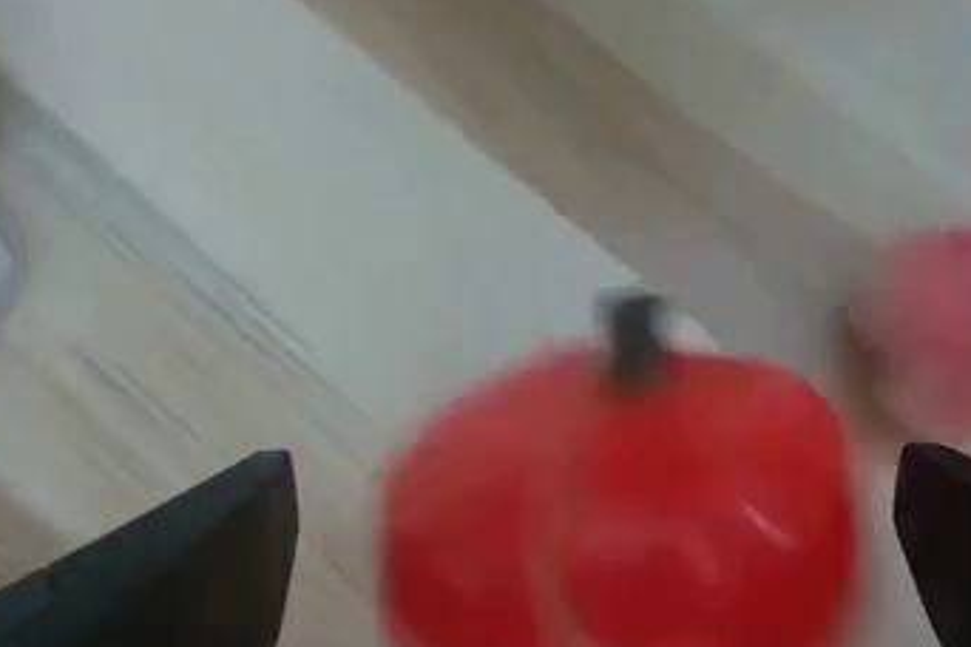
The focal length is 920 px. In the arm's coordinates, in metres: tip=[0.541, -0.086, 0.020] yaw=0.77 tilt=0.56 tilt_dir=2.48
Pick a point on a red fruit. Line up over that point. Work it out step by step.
Red fruit: at (617, 512)
Going straight down, the gripper lands at: (599, 477)
Error right in the picture ~ 0.002 m
Error up in the picture ~ -0.004 m
Picture right, in the arm's axes = (cos(yaw), sin(yaw)) = (cos(0.77), sin(0.77)) = (0.718, 0.696)
Picture up, in the arm's axes = (-sin(yaw), cos(yaw)) = (-0.696, 0.718)
Move = error right * picture right + error up * picture up = 0.002 * (0.718, 0.696) + (-0.004) * (-0.696, 0.718) = (0.004, -0.001) m
New position = tip + move = (0.541, -0.086) + (0.004, -0.001) = (0.545, -0.087) m
Length of the move = sqrt(0.004**2 + (-0.001)**2) = 0.004 m
Lined up before moving (within 0.02 m)? 0.004 < 0.02, so yes
